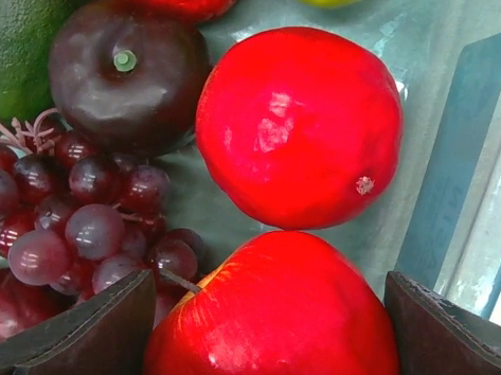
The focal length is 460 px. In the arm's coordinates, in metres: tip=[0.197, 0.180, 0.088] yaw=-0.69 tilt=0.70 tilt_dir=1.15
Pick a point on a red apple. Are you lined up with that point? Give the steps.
Red apple: pixel (276, 358)
Where the gripper would land, going straight down: (272, 287)
Gap right in the image ≈ 0.010 m
Gap up in the image ≈ -0.003 m
Image right, in the arm's axes = (cos(yaw), sin(yaw)) = (cos(-0.69), sin(-0.69)) = (0.771, -0.637)
Image up, in the arm's axes = (-sin(yaw), cos(yaw)) = (0.637, 0.771)
Move = gap right × image right + gap up × image up = 0.010 × (0.771, -0.637) + (-0.003) × (0.637, 0.771) = (0.006, -0.009) m
New position = tip + move = (0.197, 0.180) + (0.006, -0.009) = (0.203, 0.171) m
Distance to move = √(0.006² + (-0.009)²) = 0.011 m
Lined up (within 0.02 m)? 0.011 < 0.02, so yes
